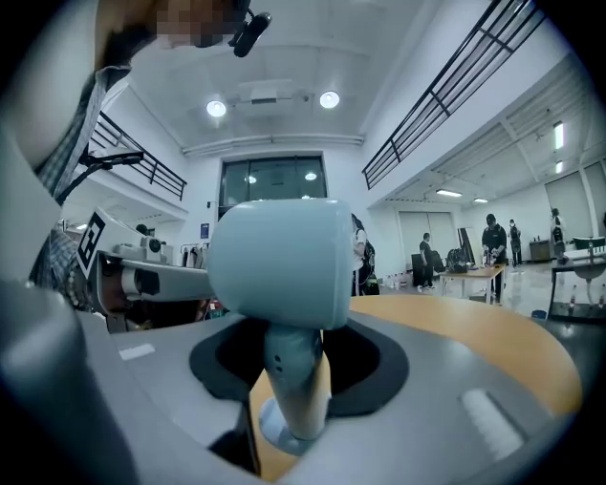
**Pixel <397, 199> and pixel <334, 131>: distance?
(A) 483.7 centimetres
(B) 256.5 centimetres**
(B) 256.5 centimetres

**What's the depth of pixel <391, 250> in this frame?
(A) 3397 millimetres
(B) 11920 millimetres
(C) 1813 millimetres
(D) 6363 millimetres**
(A) 3397 millimetres

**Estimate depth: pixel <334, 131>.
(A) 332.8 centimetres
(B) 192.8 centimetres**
(A) 332.8 centimetres

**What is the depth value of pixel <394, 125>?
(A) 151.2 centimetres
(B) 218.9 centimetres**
(B) 218.9 centimetres

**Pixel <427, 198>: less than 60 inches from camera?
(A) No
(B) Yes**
(A) No

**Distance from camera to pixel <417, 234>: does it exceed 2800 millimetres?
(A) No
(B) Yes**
(B) Yes

